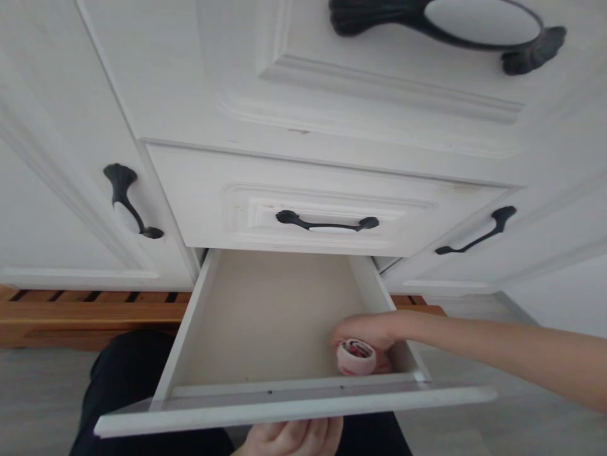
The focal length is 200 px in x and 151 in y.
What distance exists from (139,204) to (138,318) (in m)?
0.412

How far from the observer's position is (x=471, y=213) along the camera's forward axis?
286 mm

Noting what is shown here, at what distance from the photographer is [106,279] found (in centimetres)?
36.4

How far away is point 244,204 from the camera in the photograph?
235 mm

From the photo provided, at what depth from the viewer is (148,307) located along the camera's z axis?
17.75 inches

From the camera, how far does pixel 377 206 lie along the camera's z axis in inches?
10.16

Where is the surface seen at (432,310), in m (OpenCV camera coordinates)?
(0.373, 0.316, 0.605)

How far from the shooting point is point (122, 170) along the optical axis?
16.9cm

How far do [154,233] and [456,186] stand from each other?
1.251 feet

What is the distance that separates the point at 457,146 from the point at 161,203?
0.307 meters

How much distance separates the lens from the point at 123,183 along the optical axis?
17.4 centimetres

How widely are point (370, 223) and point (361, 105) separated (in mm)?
172

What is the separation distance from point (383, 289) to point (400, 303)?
0.298 m

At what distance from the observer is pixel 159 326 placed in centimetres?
42.0

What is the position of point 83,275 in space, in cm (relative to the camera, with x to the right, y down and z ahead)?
(-41.0, 11.8, 33.9)

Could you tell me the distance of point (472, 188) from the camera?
0.238 meters

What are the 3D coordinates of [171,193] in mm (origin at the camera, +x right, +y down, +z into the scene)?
(-144, -51, 204)
